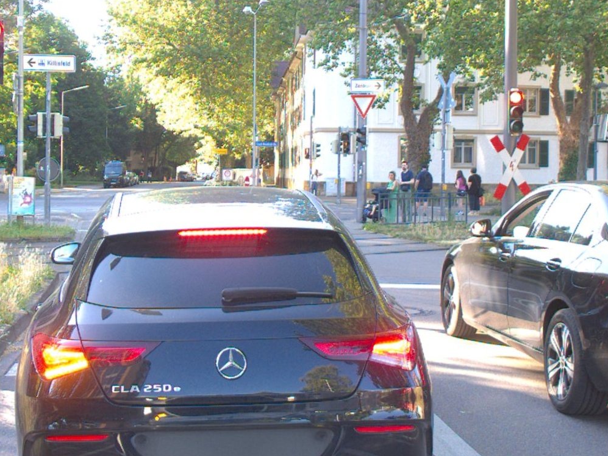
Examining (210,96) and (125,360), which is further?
(210,96)

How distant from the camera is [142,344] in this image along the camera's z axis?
142 inches

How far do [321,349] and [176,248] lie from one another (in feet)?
2.68

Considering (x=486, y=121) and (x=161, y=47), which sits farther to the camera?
(x=161, y=47)

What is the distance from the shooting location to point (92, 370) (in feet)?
11.9

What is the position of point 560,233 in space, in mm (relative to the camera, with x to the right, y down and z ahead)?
(1887, 38, 7495)

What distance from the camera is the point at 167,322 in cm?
362

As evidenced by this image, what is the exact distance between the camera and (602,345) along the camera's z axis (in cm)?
592

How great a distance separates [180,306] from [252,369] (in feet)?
1.27

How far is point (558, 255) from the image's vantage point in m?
6.89

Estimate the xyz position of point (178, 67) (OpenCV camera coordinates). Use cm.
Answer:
(-806, -979, 6250)

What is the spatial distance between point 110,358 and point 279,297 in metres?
0.68

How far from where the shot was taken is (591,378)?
612 cm

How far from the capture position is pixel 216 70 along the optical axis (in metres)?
62.9

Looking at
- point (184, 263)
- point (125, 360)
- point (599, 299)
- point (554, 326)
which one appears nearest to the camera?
point (125, 360)

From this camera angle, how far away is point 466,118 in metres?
59.2

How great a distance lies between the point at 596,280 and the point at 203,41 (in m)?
57.4

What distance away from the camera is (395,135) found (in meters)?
59.0

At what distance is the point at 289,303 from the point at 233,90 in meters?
63.7

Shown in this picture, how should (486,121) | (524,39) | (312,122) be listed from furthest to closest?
(312,122), (486,121), (524,39)

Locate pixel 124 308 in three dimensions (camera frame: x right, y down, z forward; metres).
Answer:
(-0.68, 0.29, 3.69)

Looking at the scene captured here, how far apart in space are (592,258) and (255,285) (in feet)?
10.5

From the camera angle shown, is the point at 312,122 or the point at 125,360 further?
the point at 312,122
